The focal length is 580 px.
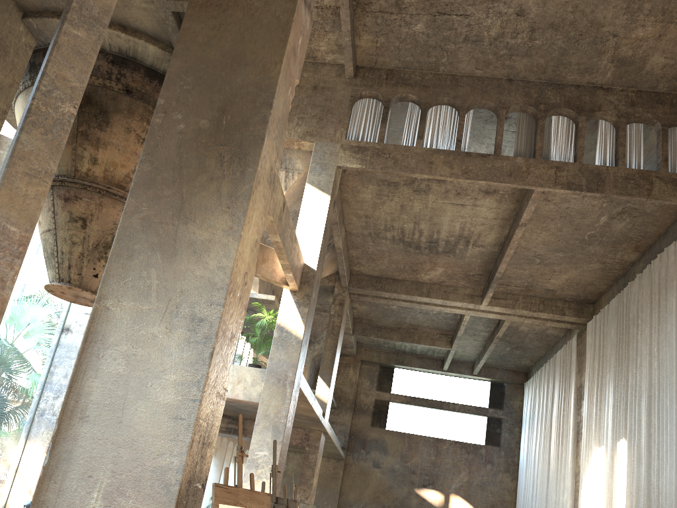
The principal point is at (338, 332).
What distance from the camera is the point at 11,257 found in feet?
14.1

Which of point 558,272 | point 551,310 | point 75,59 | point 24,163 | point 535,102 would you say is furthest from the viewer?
point 551,310

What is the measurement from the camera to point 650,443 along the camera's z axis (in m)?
13.2

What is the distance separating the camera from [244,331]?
17.5 meters

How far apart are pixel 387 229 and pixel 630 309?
688 centimetres

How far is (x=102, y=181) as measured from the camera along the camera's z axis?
743 centimetres

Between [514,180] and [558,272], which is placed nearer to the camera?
[514,180]

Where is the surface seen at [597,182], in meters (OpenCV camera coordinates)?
(5.53, -3.20, 12.41)

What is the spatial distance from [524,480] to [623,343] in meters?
10.7

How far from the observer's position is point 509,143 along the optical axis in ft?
61.6

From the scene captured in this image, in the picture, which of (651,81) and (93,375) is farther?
(651,81)

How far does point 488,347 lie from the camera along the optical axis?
23.9 metres

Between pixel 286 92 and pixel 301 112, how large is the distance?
833cm

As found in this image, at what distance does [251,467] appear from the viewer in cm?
1108

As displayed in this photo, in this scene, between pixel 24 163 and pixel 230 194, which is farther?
pixel 230 194

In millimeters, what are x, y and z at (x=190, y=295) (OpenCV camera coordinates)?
(-1210, -305, 4757)

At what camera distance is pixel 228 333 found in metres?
4.90

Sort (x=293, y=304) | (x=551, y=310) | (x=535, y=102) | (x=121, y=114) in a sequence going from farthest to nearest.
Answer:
(x=551, y=310)
(x=535, y=102)
(x=293, y=304)
(x=121, y=114)

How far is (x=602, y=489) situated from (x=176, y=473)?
14.4 meters

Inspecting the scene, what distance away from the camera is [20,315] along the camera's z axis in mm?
45808

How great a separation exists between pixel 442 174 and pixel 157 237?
9079 mm

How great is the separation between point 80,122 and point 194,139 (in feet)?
9.73

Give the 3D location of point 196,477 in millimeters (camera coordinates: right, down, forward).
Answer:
(-1128, 1150, 4601)
